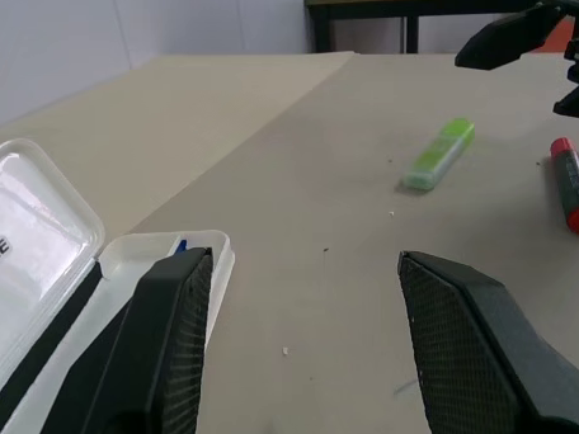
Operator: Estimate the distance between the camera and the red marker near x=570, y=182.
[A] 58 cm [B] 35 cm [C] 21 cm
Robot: [B] 35 cm
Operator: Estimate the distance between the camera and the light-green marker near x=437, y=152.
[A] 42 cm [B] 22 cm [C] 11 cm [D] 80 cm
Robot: [A] 42 cm
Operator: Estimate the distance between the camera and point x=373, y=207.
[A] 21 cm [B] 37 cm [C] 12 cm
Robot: [B] 37 cm
